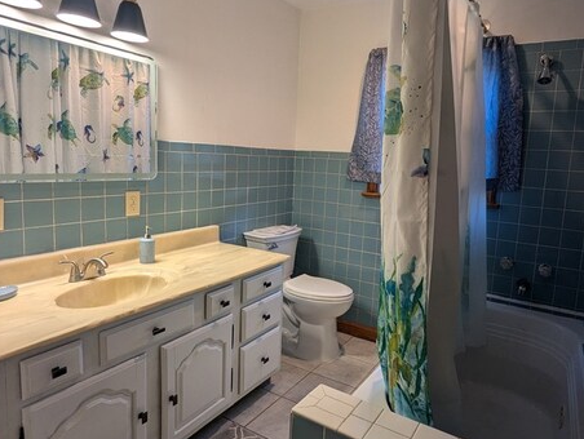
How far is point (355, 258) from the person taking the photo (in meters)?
2.79

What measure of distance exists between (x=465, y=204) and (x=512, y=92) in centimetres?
107

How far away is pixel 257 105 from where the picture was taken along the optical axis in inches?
101

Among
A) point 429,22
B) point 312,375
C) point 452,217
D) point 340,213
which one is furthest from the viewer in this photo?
point 340,213

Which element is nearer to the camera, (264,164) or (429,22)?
(429,22)

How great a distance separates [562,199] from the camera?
2.03 meters

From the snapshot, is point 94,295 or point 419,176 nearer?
point 419,176

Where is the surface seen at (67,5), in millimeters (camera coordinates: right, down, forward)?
(-868, -836, 1472)

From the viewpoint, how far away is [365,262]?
9.04 ft

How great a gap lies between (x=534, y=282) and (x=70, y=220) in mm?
2497

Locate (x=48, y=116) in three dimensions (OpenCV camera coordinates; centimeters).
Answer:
(-99, -42, 157)

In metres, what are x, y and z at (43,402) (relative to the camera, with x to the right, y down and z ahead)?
(-0.73, 0.54, 1.18)

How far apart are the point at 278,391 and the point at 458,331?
1184 mm

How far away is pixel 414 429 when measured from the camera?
0.92 metres

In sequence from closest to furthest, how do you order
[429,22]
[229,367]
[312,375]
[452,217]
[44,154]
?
[429,22], [452,217], [44,154], [229,367], [312,375]

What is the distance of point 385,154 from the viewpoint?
3.46 ft

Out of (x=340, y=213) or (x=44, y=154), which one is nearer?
(x=44, y=154)

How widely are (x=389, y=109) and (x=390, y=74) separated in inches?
3.9

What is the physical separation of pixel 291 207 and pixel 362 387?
1829 mm

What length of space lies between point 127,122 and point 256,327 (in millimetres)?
1210

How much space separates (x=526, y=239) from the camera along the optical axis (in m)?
2.16

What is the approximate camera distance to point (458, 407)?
3.86ft

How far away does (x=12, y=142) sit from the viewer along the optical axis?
1467 mm
